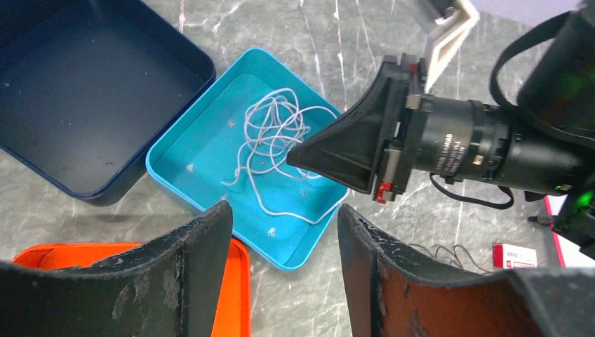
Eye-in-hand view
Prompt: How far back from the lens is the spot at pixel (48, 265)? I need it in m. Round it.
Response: approx. 0.27 m

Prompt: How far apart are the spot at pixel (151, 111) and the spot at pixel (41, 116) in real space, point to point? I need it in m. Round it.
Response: approx. 0.10 m

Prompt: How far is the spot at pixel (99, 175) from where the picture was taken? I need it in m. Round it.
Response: approx. 0.30 m

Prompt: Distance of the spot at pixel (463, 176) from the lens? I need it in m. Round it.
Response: approx. 0.22 m

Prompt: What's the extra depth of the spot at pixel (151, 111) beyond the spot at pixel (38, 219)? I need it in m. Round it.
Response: approx. 0.05 m

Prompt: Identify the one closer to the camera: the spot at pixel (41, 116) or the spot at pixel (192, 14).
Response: the spot at pixel (41, 116)

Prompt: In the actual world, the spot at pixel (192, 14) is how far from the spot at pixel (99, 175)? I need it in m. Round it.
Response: approx. 0.23 m

